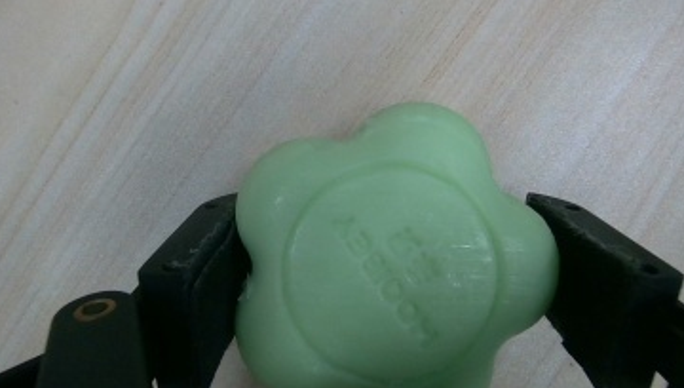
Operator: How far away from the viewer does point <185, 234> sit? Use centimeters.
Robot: 7.6 centimeters
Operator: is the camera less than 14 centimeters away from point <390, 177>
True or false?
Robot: true
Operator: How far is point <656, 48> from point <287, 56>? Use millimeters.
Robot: 99 millimeters
